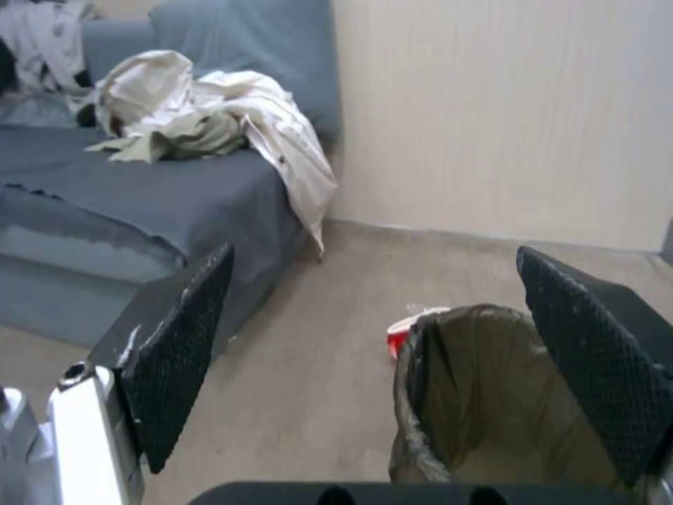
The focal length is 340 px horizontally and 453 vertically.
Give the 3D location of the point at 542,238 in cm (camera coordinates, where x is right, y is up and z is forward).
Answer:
(70.2, 4.4, 118.1)

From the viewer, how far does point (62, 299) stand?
2.458 feet

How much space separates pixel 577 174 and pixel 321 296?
868 mm

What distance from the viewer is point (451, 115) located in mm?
1133

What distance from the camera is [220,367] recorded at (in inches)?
29.20

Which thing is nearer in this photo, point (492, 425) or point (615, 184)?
point (492, 425)

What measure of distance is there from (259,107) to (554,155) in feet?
3.024

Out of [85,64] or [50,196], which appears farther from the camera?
[85,64]

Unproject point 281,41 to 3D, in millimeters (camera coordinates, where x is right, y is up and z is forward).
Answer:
(-172, 491, 1050)

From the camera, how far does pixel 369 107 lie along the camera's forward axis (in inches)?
46.66

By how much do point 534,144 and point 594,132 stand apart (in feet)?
0.537

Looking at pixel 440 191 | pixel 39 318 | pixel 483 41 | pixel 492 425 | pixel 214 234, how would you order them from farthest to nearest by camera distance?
pixel 440 191
pixel 483 41
pixel 39 318
pixel 214 234
pixel 492 425

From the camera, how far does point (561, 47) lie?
101.0cm

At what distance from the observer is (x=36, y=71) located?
50.33 inches

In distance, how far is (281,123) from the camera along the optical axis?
94.7cm

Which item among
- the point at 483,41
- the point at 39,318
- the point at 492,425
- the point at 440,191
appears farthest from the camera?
the point at 440,191

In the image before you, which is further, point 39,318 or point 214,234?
point 39,318

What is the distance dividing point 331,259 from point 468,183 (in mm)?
514

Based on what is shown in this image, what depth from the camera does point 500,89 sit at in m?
1.077

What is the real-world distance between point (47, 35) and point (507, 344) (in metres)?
1.647

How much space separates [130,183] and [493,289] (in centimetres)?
93.7

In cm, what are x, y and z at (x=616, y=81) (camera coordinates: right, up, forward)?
(81.3, 38.0, 100.3)

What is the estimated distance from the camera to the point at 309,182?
0.960 metres
